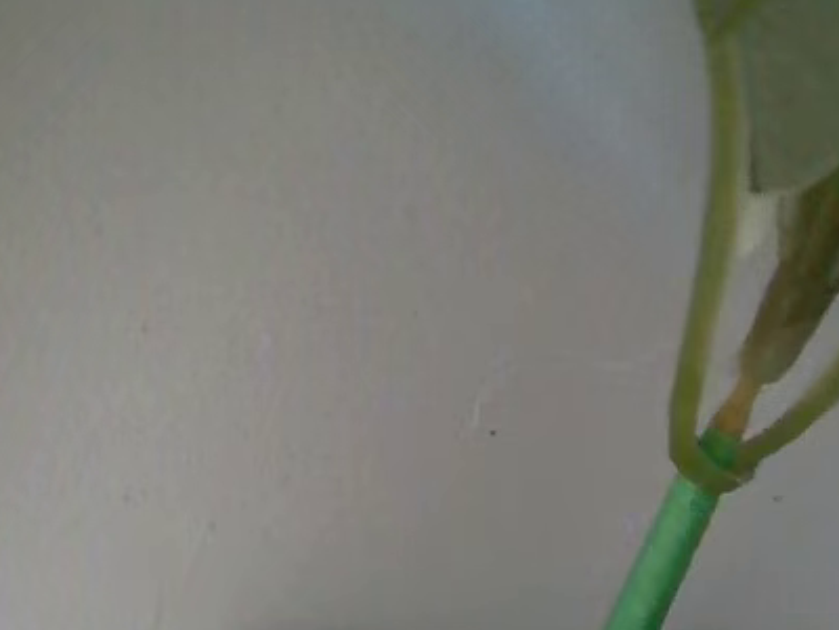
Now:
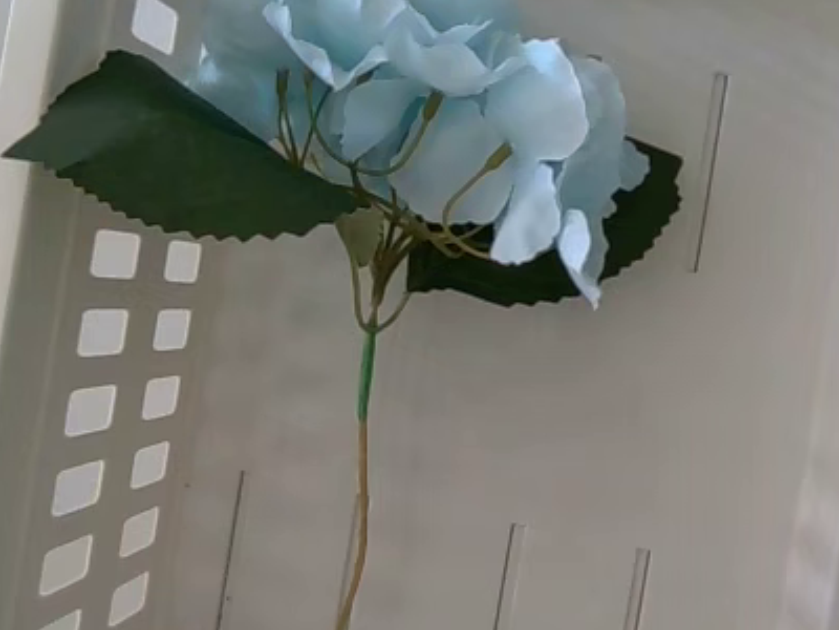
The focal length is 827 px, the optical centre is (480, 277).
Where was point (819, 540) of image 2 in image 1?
out of view
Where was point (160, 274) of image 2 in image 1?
out of view
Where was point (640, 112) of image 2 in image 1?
out of view
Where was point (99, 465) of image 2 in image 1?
out of view
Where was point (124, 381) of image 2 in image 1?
out of view
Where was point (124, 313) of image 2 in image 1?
out of view
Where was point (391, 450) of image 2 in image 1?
out of view
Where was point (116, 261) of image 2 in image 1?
out of view
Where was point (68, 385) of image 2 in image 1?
out of view
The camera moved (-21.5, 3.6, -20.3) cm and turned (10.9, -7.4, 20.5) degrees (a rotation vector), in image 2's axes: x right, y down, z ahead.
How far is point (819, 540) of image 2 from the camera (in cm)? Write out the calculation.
In image 1: out of view, so can't triangulate
Depth by eye ≈ 28.2 cm
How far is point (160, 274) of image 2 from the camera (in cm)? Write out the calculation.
In image 1: out of view, so can't triangulate
Depth by eye ≈ 28.9 cm
